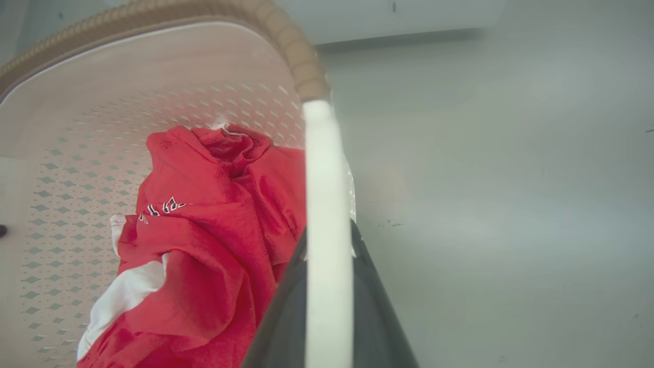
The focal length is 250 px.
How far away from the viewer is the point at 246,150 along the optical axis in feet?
0.619

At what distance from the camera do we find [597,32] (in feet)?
0.690
